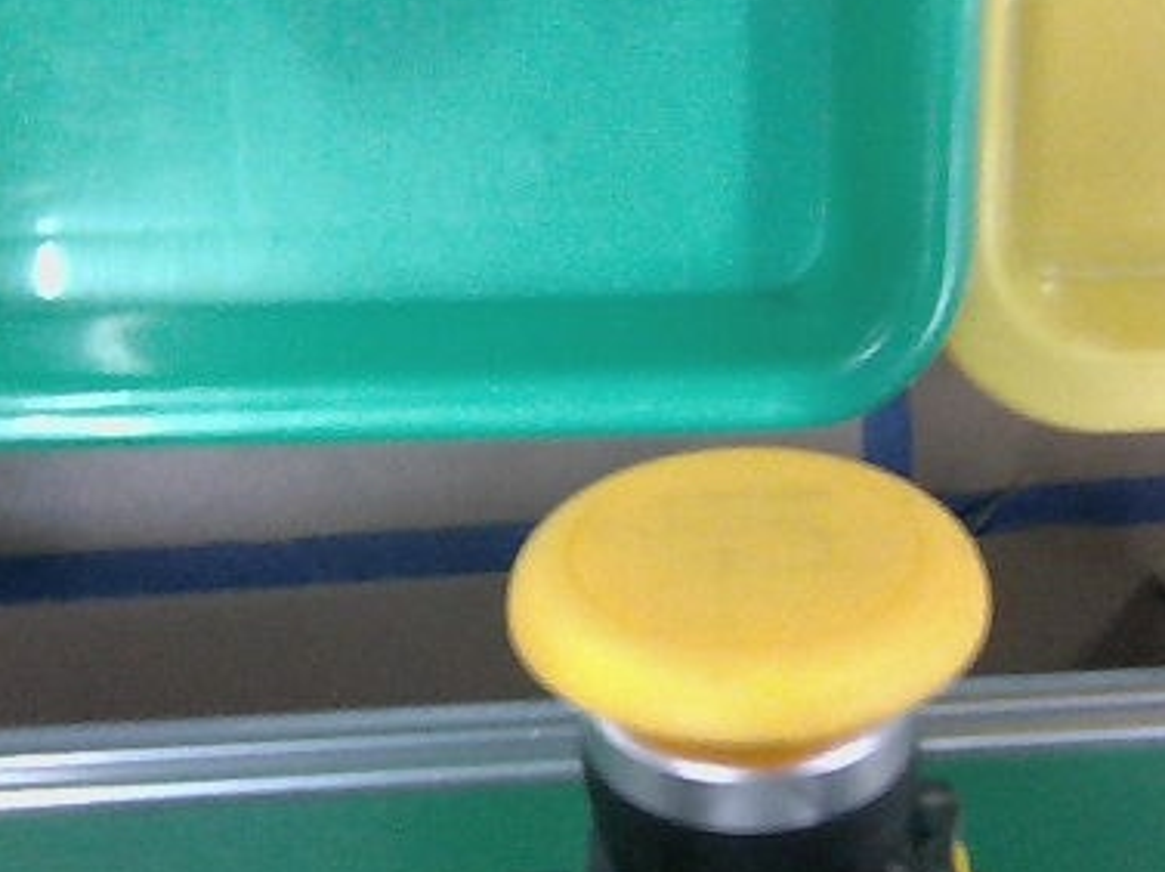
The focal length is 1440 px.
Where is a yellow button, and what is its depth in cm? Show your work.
Pixel: (746, 607)
Endpoints: (511, 606), (987, 606)
Apparent size = 987 − 511 = 476 px
Real size ≈ 4.1 cm
Depth = focal length × real size ÷ apparent size = 1440 × 4.1 ÷ 476 = 12.4 cm
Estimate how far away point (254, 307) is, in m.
0.26
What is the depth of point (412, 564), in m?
0.28
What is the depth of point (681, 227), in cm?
26.1
